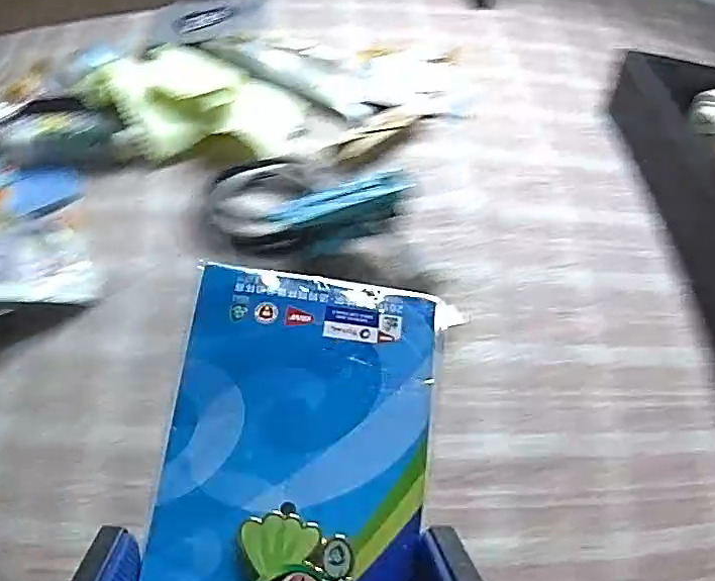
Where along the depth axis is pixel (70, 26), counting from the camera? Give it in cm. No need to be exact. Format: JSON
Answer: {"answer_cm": 38}
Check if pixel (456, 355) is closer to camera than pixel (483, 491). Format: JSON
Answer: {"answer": false}
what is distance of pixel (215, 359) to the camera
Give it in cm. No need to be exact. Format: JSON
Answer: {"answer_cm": 12}
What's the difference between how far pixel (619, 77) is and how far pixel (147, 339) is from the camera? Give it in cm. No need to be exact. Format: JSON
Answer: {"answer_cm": 9}
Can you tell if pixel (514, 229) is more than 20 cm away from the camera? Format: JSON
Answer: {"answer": true}
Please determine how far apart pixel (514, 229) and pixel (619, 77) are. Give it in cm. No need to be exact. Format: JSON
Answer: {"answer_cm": 13}
